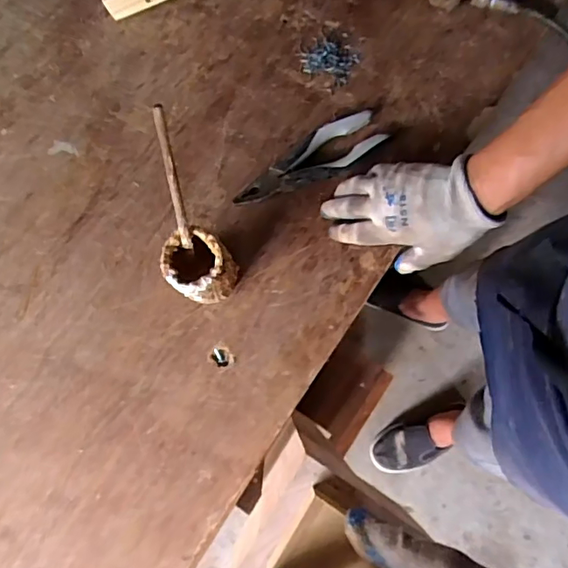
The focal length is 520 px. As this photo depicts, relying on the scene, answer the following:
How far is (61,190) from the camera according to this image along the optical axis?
60.8 centimetres

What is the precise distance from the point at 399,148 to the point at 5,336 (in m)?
0.493

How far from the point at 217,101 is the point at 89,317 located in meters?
0.294

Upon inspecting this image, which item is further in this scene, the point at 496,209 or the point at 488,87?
the point at 488,87

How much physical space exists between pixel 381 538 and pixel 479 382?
3.280ft

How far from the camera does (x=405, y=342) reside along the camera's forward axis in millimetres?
1241

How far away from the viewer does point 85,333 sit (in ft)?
1.904

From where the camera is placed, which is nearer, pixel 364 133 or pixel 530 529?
pixel 364 133

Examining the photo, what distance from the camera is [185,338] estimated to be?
0.578 metres

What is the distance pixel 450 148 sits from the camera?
1.991ft

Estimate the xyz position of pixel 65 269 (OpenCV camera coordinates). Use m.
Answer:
(-0.246, -0.017, 0.589)

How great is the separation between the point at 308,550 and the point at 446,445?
0.890m

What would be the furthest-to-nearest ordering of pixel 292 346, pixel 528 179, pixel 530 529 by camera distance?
1. pixel 530 529
2. pixel 292 346
3. pixel 528 179

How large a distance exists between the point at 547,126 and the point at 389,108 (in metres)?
0.227

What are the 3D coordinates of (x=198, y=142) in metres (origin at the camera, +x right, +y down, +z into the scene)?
(-0.103, -0.172, 0.616)

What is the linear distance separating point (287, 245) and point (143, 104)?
0.805ft

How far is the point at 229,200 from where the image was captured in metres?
0.605

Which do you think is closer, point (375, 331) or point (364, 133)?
point (364, 133)

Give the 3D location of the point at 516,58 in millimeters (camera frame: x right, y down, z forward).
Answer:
(286, -278, 614)

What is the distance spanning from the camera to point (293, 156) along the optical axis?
605 millimetres

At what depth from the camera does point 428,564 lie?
0.320 metres

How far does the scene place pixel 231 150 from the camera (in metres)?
0.613

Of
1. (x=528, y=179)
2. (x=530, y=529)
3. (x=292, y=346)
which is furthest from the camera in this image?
(x=530, y=529)
